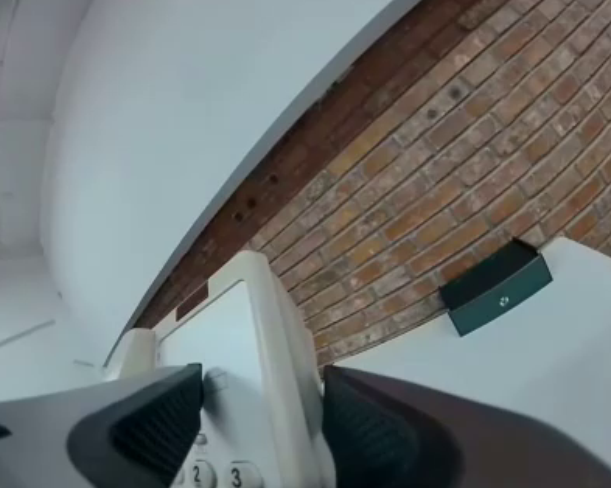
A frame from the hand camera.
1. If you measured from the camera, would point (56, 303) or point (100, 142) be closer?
point (100, 142)
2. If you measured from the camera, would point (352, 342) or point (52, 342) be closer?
point (352, 342)
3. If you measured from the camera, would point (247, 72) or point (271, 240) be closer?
point (247, 72)
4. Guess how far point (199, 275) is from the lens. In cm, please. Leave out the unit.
96.4
